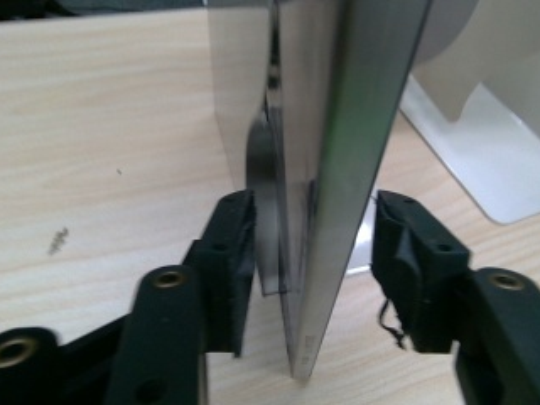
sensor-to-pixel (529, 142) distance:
10.0 in
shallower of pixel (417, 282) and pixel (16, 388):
Pixel (16, 388)
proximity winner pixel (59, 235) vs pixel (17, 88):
Pixel (59, 235)
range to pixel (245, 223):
3.6 in
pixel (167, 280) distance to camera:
2.8 in
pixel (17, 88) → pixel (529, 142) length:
14.1 in
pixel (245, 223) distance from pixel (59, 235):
5.5 in
